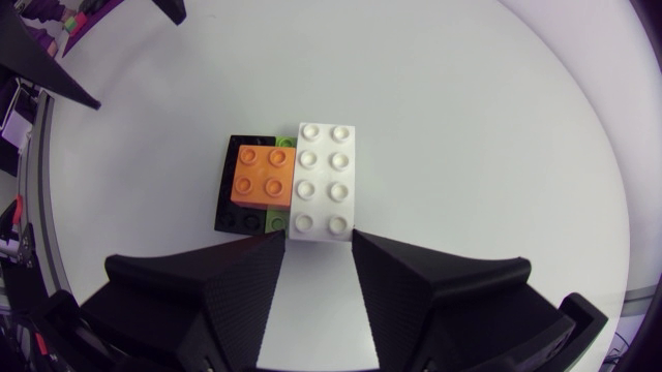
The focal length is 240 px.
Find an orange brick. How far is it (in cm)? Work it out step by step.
Position in the image: (265, 161)
Opposite edges: (259, 208), (266, 145)
Span in pixels = √((266 − 259)² + (208 − 145)²) = 63 px
Actual span ≈ 3.3 cm
Depth = focal length × actual span / span in pixels = 240 × 3.3 / 63 = 12.6 cm
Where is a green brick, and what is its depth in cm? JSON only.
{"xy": [288, 141], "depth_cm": 14.4}
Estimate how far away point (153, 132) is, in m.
0.17
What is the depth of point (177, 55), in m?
0.20
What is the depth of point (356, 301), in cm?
13.3
